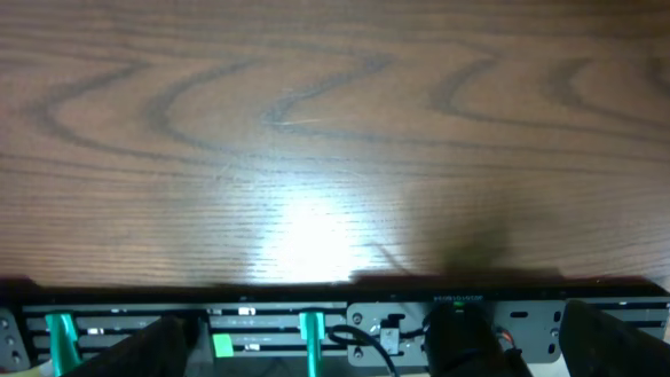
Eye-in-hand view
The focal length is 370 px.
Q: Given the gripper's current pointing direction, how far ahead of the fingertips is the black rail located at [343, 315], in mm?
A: Roughly 194 millimetres.
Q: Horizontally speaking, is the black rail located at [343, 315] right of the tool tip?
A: No
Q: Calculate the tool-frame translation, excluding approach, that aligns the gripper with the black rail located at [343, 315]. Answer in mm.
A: 20 millimetres left, then 161 millimetres down.
